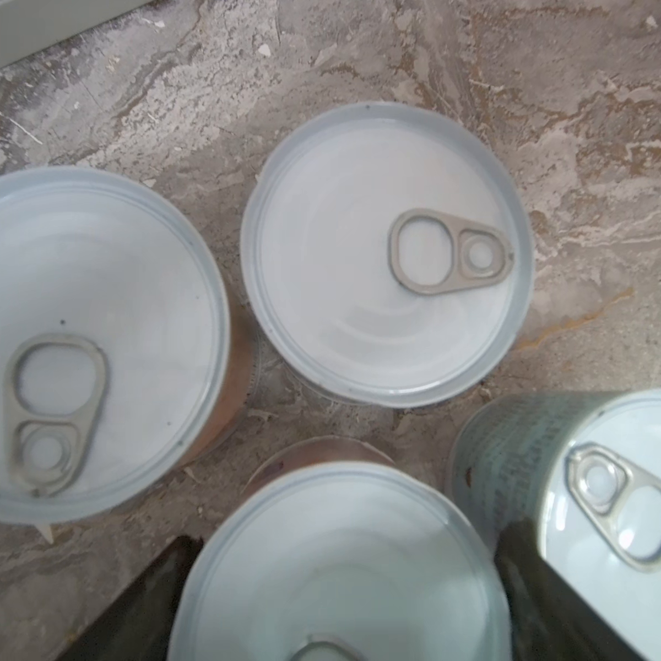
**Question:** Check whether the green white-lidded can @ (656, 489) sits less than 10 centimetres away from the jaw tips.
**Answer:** Yes

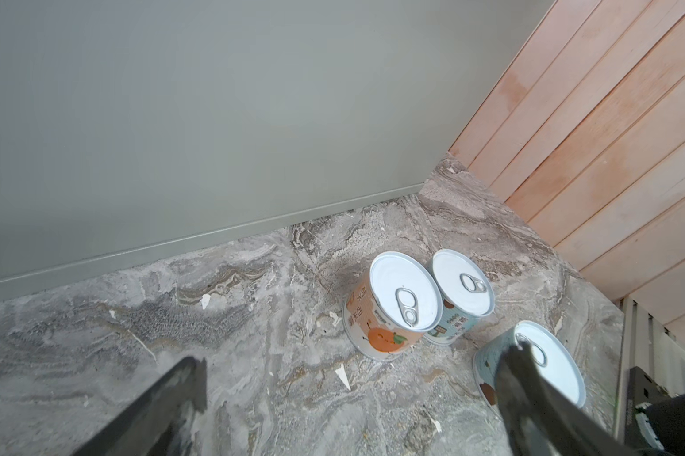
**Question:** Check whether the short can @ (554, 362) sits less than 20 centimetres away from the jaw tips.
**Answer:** No

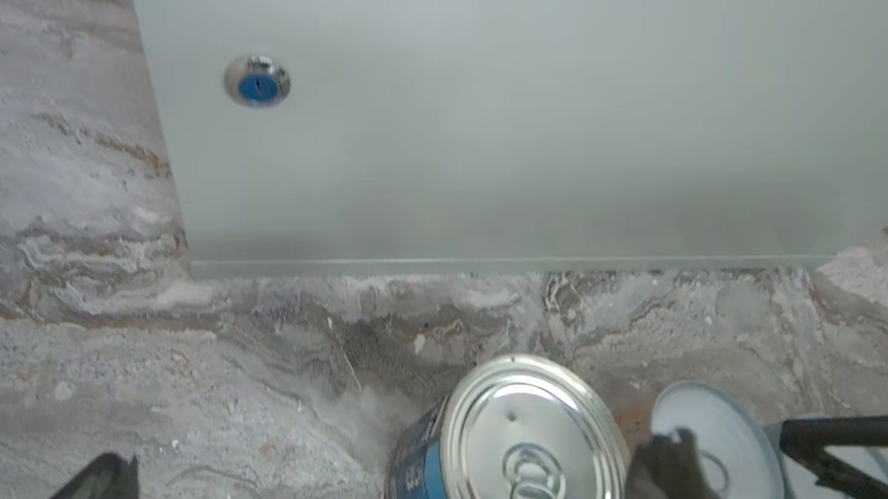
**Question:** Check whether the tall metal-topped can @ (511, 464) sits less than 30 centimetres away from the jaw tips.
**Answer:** Yes

